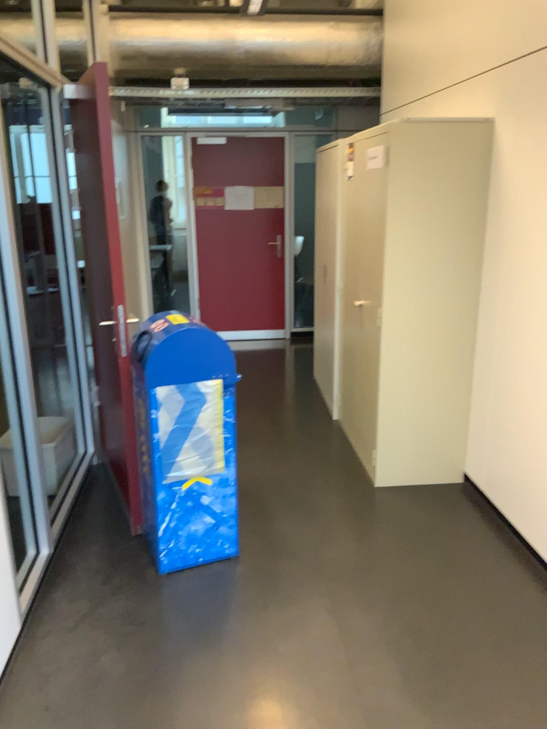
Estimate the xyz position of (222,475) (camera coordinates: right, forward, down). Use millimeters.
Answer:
(-217, 2633, 516)

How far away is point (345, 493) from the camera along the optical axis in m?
3.32

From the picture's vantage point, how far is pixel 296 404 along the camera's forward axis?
4.68 m

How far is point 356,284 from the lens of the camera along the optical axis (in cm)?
360

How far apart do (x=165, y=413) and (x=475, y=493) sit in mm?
1769

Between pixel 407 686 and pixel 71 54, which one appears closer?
pixel 407 686

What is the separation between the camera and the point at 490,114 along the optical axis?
2.91 metres

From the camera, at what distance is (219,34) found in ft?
14.9

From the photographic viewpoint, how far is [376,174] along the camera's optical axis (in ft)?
10.3

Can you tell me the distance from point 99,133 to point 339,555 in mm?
2109

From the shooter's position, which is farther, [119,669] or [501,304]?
[501,304]

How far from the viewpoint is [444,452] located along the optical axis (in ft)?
11.1

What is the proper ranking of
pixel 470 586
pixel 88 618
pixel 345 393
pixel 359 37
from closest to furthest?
pixel 88 618
pixel 470 586
pixel 345 393
pixel 359 37

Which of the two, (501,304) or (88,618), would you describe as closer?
(88,618)

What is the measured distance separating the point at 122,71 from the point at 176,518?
3.78m

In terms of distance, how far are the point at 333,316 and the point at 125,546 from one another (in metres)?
2.15

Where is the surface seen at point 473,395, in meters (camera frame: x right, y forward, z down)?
(1.06, 3.21, 0.21)

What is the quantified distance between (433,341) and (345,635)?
1572 mm

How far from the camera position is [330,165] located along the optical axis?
4.34m

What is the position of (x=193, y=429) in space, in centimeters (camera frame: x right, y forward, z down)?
(-33, 252, 31)

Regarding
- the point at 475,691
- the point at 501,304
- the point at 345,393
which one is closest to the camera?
the point at 475,691

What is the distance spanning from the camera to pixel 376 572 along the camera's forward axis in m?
2.62

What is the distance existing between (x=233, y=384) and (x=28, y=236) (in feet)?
4.57
